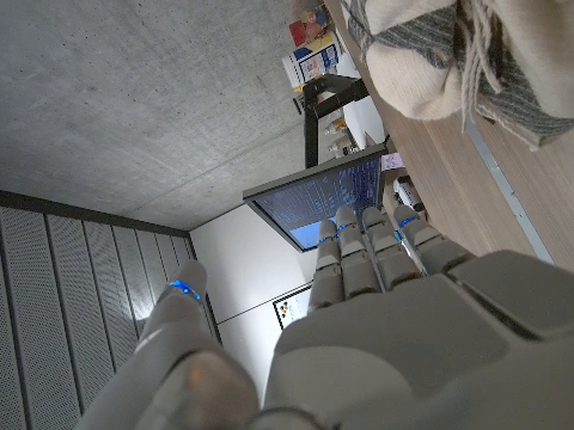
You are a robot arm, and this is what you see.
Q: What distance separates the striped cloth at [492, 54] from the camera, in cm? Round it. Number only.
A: 18
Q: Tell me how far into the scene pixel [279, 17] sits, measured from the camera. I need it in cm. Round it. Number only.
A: 106
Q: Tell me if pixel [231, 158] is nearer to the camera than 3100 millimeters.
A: yes
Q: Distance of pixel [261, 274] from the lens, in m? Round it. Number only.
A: 2.38
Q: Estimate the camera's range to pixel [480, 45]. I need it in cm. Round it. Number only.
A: 18
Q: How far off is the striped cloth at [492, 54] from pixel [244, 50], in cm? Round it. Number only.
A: 114
